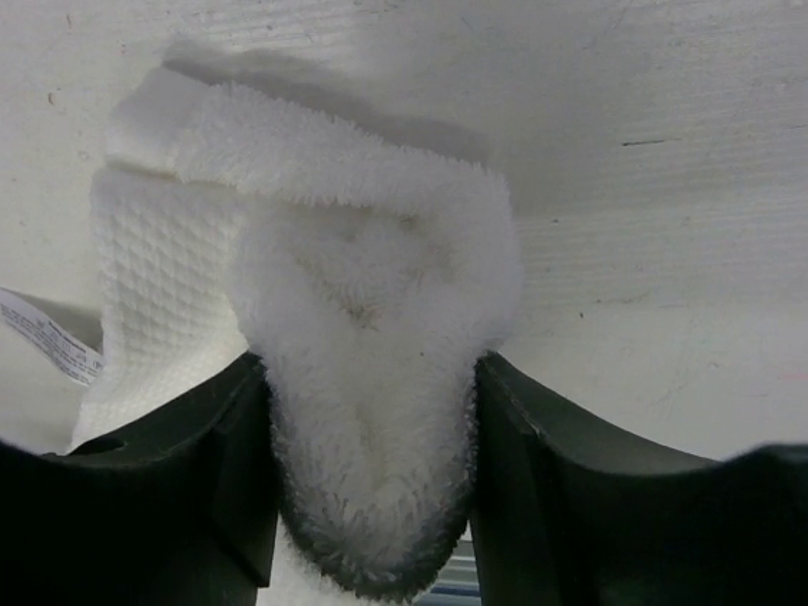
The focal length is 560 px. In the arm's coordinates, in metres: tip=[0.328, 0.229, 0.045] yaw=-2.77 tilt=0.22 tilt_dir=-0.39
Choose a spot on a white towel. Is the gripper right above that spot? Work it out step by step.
White towel: pixel (260, 225)
Going straight down, the gripper lands at: (370, 332)
Error right in the picture ≈ -0.024 m
Error up in the picture ≈ 0.036 m
Picture right, in the arm's axes = (cos(yaw), sin(yaw)) = (cos(-2.77), sin(-2.77)) = (-0.932, -0.363)
Picture up, in the arm's axes = (-sin(yaw), cos(yaw)) = (0.363, -0.932)
Move = error right × picture right + error up × picture up = -0.024 × (-0.932, -0.363) + 0.036 × (0.363, -0.932) = (0.035, -0.025) m
Goal = tip + move = (0.328, 0.229) + (0.035, -0.025) = (0.363, 0.204) m
Distance to move = √(0.035² + (-0.025)²) = 0.043 m
Lined up (within 0.02 m)? 0.043 ≥ 0.02, so no
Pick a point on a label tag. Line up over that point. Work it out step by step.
Label tag: pixel (37, 330)
Going straight down, the gripper lands at: (370, 332)
Error right in the picture ≈ -0.163 m
Error up in the picture ≈ -0.076 m
Picture right, in the arm's axes = (cos(yaw), sin(yaw)) = (cos(-2.77), sin(-2.77)) = (-0.932, -0.363)
Picture up, in the arm's axes = (-sin(yaw), cos(yaw)) = (0.363, -0.932)
Move = error right × picture right + error up × picture up = -0.163 × (-0.932, -0.363) + (-0.076) × (0.363, -0.932) = (0.124, 0.130) m
Goal = tip + move = (0.328, 0.229) + (0.124, 0.130) = (0.452, 0.359) m
Distance to move = √(0.124² + 0.130²) = 0.180 m
Lined up already (within 0.02 m)? 0.180 ≥ 0.02, so no
